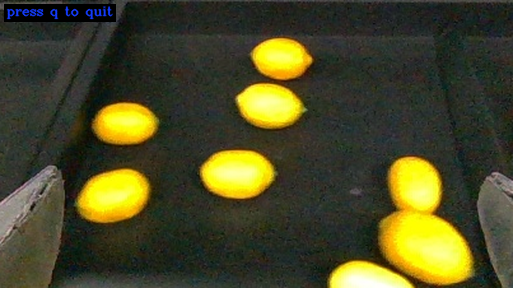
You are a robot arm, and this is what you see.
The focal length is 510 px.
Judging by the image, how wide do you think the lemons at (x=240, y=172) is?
About 2.3 inches.

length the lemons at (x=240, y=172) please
About 3.6 inches.

